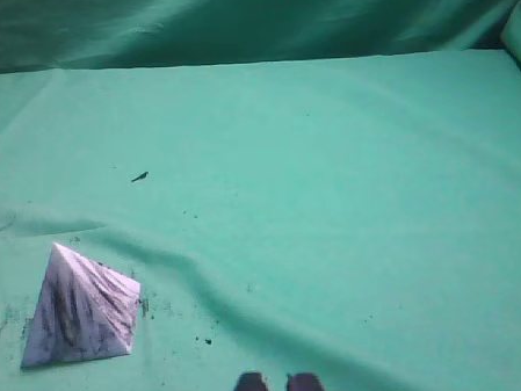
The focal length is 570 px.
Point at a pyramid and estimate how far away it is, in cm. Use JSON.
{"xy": [87, 302], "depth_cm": 31.4}
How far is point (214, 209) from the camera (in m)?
0.434
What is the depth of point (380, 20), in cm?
64.6
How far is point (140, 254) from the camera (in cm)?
39.1
